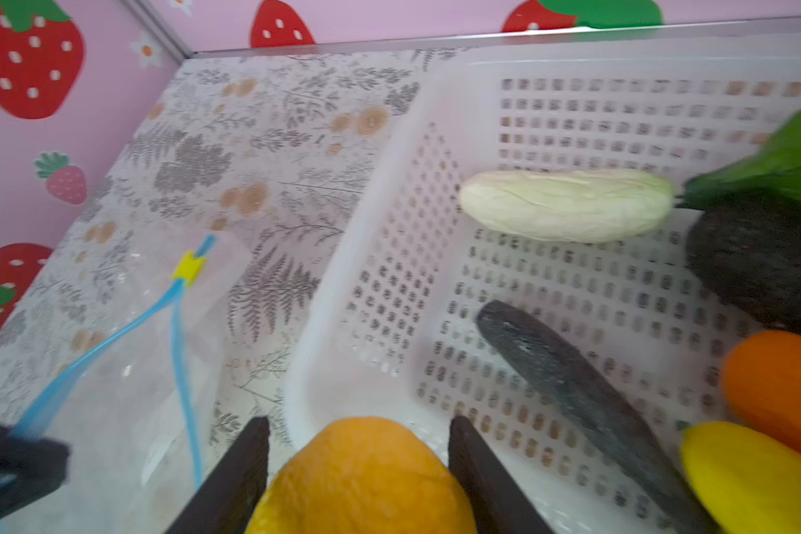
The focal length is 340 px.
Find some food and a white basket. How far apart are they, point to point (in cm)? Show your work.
Food: pixel (581, 205), depth ≈ 22.6 cm
White basket: pixel (666, 107), depth ≈ 20.3 cm
Offset in the image plane ≈ 6.3 cm
Depth offset = 22.6 − 20.3 = 2.3 cm
Straight-line distance = √(offset in the image plane² + depth offset²) = √(6.3² + 2.3²) = 6.7 cm
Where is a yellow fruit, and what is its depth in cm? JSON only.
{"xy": [363, 496], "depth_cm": 6.8}
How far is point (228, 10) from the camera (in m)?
0.582
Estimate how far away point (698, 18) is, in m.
0.318
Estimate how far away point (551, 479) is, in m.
0.213
